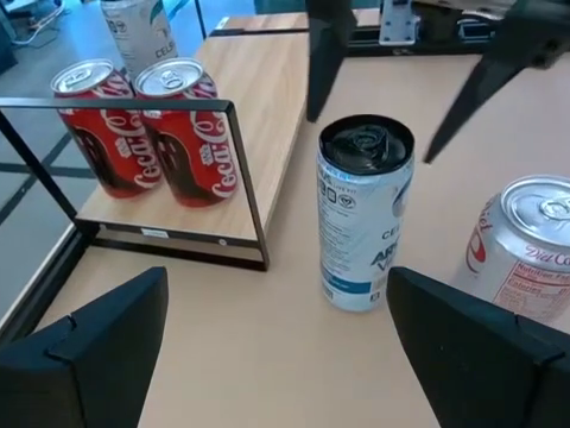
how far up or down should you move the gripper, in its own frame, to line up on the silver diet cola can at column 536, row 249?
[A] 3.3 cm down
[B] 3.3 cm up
A
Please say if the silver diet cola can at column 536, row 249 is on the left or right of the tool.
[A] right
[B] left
A
